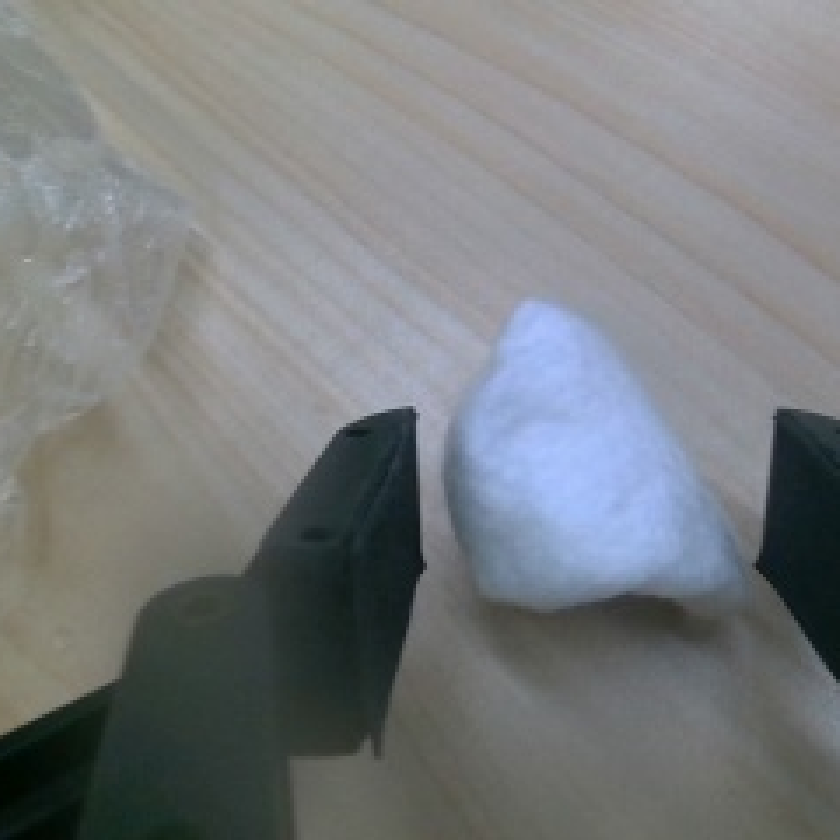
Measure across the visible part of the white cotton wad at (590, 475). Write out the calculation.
Real size ~ 2.7 cm
Endpoints: (469, 557), (664, 427)
Size in the image = sqrt((664 - 469)**2 + (557 - 427)**2) = 234 px
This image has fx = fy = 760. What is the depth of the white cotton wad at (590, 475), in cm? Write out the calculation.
Depth = focal length * real size / size in the image = 760 * 2.7 / 234 = 8.8 cm
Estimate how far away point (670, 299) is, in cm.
14.2
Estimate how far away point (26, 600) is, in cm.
12.7
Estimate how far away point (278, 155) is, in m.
0.165
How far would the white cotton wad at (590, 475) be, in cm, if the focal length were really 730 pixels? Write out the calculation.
Depth = focal length * real size / size in the image = 730 * 2.7 / 234 = 8.4 cm
